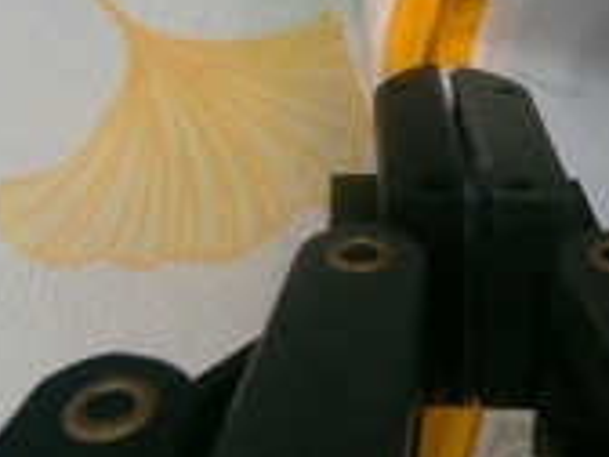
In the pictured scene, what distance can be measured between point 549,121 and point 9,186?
0.082 meters

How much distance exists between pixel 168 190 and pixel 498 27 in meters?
0.059

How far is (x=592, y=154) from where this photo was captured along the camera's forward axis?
0.123 meters

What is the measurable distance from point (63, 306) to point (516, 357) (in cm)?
6.3

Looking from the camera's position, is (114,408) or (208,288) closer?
(114,408)

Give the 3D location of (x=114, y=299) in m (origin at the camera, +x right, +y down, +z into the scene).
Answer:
(-0.026, 0.009, 0.113)

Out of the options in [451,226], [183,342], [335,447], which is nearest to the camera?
[335,447]

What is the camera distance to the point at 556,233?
0.243 feet

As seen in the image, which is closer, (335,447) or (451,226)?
(335,447)

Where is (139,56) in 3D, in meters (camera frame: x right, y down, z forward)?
(-0.025, -0.027, 0.122)

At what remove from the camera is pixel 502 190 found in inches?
2.91

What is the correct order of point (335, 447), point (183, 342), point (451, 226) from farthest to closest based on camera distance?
point (183, 342) > point (451, 226) > point (335, 447)

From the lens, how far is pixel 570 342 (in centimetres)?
6.7

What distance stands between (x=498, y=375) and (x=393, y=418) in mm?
30

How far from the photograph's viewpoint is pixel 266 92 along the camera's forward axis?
0.400 ft

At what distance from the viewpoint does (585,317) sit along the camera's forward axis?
63 mm

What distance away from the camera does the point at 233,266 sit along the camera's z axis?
11.5cm

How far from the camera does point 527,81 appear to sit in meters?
0.125

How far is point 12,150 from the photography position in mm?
117

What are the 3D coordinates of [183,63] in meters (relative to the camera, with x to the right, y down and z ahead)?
(-0.018, -0.026, 0.122)

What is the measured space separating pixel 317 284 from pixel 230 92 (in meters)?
0.061
